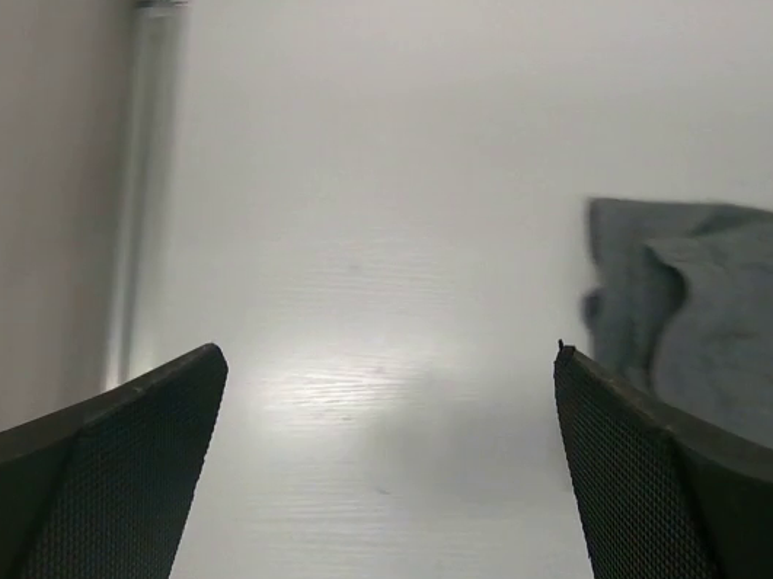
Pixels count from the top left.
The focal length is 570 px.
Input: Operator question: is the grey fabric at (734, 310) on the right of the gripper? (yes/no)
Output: yes
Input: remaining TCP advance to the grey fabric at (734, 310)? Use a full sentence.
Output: The axial distance from the jaws to the grey fabric at (734, 310) is 17.6 cm.
